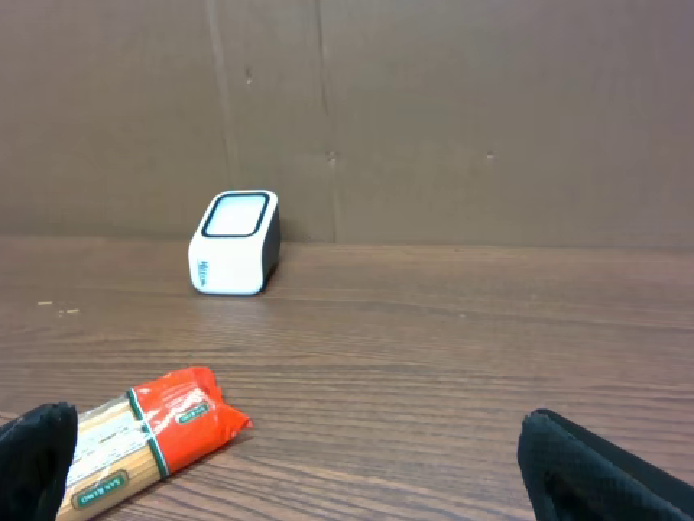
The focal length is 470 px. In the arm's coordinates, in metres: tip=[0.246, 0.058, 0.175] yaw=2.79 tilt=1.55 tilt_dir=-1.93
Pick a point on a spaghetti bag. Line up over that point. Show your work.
Spaghetti bag: at (168, 421)
Where the gripper would land: below the image
Gap right in the image ≈ -0.104 m
Gap up in the image ≈ 0.171 m
Image right, in the arm's axes = (cos(yaw), sin(yaw)) = (cos(2.79), sin(2.79)) = (-0.939, 0.344)
Image up, in the arm's axes = (-sin(yaw), cos(yaw)) = (-0.344, -0.939)
Move = gap right × image right + gap up × image up = -0.104 × (-0.939, 0.344) + 0.171 × (-0.344, -0.939) = (0.039, -0.196) m
New position = tip + move = (0.246, 0.058) + (0.039, -0.196) = (0.285, -0.138) m
Length of the move = √(0.039² + (-0.196)²) = 0.200 m
Already lined up (within 0.02 m)? 0.200 ≥ 0.02, so no
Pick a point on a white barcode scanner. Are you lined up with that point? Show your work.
White barcode scanner: at (233, 255)
Where the gripper would land: below the image
Gap right in the image ≈ -0.087 m
Gap up in the image ≈ 0.407 m
Image right, in the arm's axes = (cos(yaw), sin(yaw)) = (cos(2.79), sin(2.79)) = (-0.939, 0.344)
Image up, in the arm's axes = (-sin(yaw), cos(yaw)) = (-0.344, -0.939)
Move = gap right × image right + gap up × image up = -0.087 × (-0.939, 0.344) + 0.407 × (-0.344, -0.939) = (-0.058, -0.412) m
New position = tip + move = (0.246, 0.058) + (-0.058, -0.412) = (0.188, -0.354) m
Length of the move = √((-0.058)² + (-0.412)²) = 0.416 m
Lined up (within 0.02 m)? 0.416 ≥ 0.02, so no
